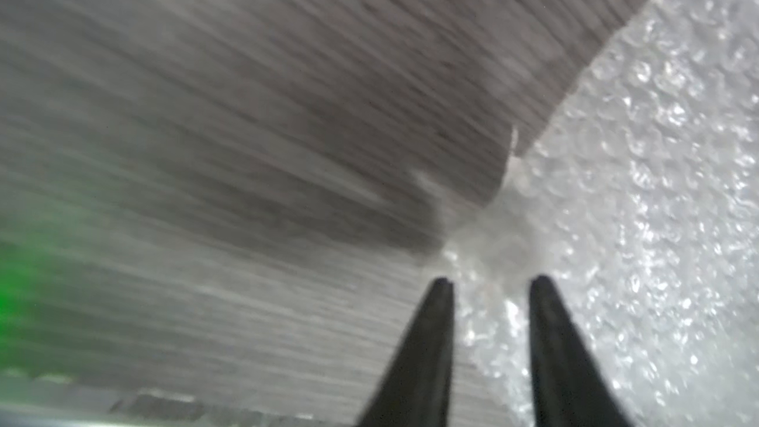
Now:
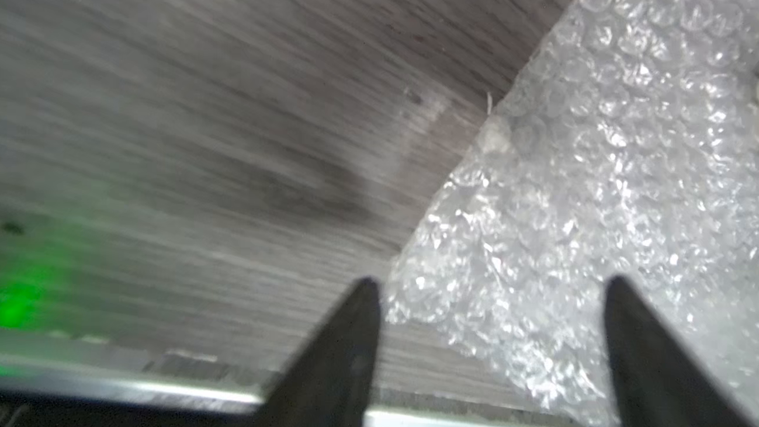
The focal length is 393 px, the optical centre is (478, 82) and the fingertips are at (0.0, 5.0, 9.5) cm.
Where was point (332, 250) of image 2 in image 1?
[332, 286]
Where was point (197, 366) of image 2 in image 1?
[170, 406]
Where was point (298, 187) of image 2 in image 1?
[301, 218]
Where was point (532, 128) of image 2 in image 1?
[566, 170]
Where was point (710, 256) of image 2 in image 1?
[721, 299]
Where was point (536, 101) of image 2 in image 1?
[570, 141]
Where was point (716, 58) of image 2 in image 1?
[751, 100]
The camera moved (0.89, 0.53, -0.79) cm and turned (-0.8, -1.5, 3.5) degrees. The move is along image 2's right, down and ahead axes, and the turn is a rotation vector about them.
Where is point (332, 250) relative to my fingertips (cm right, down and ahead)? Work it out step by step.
Match in image 1: (332, 286)
Lens distortion: small
Corrected for the turn = (332, 286) rotated by (0.8, 1.5, -3.5) degrees = (357, 285)
Shift in y = 285 - 250 = 35 px
Pixels from centre = 285 - 82 = 203 px
Depth = (focal length * move down - pixels from centre * move ahead) / shift = (393 * 0.53 - 203 * (-0.79)) / 35 = (208.29 - (-160.37)) / 35 = 368.66 / 35 = 10.5 cm
Right of the camera ≈ -3.9 cm
Down from the camera ≈ 4.2 cm
From the fingertips = (right, down, depth) - fingertips = (-3.9, 4.2, 10.5) - (0.0, 5.0, 9.5) = (-3.9, -0.8, 1.0) cm
Between the fingers? maybe
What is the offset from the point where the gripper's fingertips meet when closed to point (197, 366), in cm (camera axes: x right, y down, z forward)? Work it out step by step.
Match in image 1: (170, 406)
Lens distortion: small
Corrected for the turn = (170, 406) rotated by (0.8, 1.5, -3.5) degrees = (209, 408)
Shift in y = 408 - 366 = 42 px
Pixels from centre = 408 - 82 = 326 px
Depth = (focal length * move down - pixels from centre * move ahead) / shift = (393 * 0.53 - 326 * (-0.79)) / 42 = (208.29 - (-257.54)) / 42 = 465.83 / 42 = 11.1 cm
Right of the camera ≈ -8.0 cm
Down from the camera ≈ 7.5 cm
From the fingertips = (right, down, depth) - fingertips = (-8.0, 7.5, 11.1) - (0.0, 5.0, 9.5) = (-8.0, 2.5, 1.6) cm
Between the fingers? no
